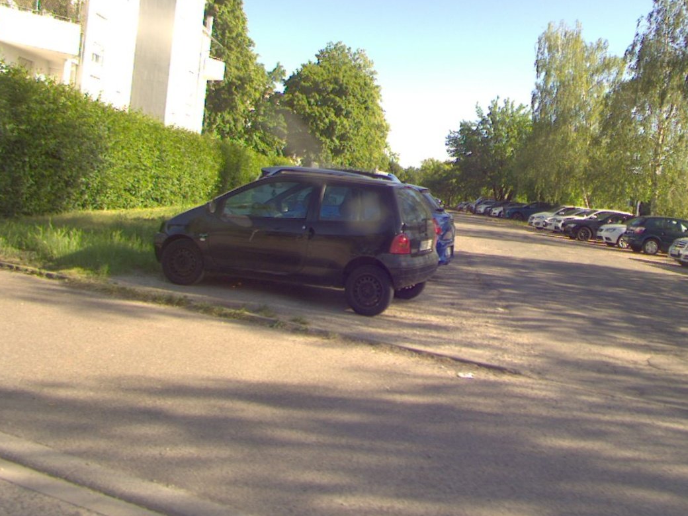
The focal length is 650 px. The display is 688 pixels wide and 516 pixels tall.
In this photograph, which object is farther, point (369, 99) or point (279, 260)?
point (369, 99)

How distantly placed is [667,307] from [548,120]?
35.5m

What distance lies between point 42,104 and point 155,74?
28.9m

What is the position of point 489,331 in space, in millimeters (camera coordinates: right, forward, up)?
(1596, 7009, -769)

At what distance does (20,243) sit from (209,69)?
39733 mm

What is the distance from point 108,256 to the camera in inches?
346

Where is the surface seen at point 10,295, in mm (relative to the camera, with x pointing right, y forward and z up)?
(-3167, 6894, -331)

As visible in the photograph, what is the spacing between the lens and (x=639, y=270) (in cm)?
1491

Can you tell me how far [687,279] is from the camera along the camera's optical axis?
1377cm

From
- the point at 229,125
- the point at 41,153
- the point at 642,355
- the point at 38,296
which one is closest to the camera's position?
the point at 642,355

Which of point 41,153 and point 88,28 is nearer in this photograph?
point 41,153

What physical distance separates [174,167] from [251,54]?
46.5 metres

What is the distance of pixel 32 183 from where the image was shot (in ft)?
42.2

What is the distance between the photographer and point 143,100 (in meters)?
40.7

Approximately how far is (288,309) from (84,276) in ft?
8.20

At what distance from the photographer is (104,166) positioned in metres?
15.6

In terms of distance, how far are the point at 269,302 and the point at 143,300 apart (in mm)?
1273

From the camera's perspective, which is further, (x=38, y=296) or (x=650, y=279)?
(x=650, y=279)

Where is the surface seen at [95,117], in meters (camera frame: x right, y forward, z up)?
(-5.47, 15.48, 3.05)

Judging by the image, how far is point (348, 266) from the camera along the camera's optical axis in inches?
292

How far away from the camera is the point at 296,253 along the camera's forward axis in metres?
7.49

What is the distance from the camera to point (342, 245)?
23.7 feet

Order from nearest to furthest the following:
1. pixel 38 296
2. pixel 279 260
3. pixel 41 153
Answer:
pixel 38 296
pixel 279 260
pixel 41 153
